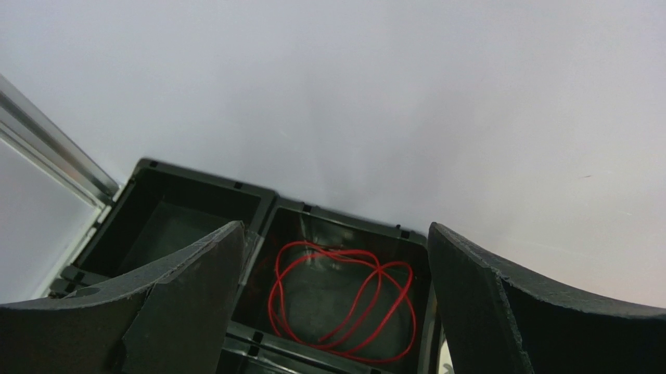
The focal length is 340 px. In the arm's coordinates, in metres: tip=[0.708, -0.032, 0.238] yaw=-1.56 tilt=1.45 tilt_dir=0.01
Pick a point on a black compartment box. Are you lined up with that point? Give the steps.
Black compartment box: pixel (322, 282)
Going straight down, the gripper lands at: (329, 328)
Error right in the image ~ -0.008 m
Error up in the image ~ 0.044 m
Image right, in the arm's axes = (cos(yaw), sin(yaw)) = (cos(-1.56), sin(-1.56)) = (0.011, -1.000)
Image up, in the arm's axes = (-sin(yaw), cos(yaw)) = (1.000, 0.011)
Move = error right * image right + error up * image up = -0.008 * (0.011, -1.000) + 0.044 * (1.000, 0.011) = (0.044, 0.008) m
Target = tip + move = (0.708, -0.032) + (0.044, 0.008) = (0.752, -0.024) m
Distance to move = sqrt(0.044**2 + 0.008**2) = 0.045 m
Lined up (within 0.02 m)? 0.045 >= 0.02, so no
